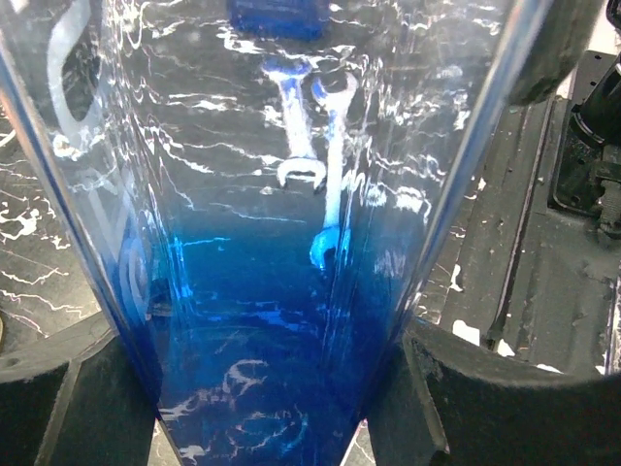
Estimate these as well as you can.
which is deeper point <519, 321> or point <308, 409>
point <519, 321>

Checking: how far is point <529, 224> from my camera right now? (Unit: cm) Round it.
34

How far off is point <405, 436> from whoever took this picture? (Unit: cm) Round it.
9

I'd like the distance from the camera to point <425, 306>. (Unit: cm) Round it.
29

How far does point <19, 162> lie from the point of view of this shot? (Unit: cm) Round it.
35

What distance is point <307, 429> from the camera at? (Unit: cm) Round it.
10

